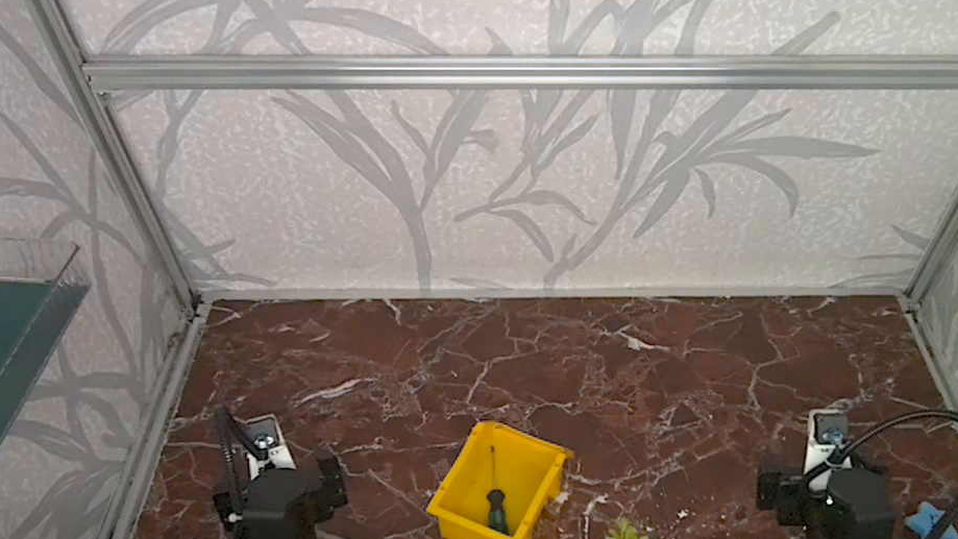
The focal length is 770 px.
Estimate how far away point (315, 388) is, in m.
1.12
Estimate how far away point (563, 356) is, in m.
1.17
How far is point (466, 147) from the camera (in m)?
1.07
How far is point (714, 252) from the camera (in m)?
1.23
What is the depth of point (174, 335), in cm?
124.6
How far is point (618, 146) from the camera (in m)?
1.08
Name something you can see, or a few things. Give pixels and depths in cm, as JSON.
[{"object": "green handled screwdriver", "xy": [498, 516], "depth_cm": 96.0}, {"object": "yellow plastic bin", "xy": [486, 509], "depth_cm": 98.2}]
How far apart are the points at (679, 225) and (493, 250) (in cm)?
29.2
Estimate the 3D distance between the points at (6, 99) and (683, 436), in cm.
92.0
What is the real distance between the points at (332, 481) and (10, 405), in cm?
32.8
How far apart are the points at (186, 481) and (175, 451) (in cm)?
4.8
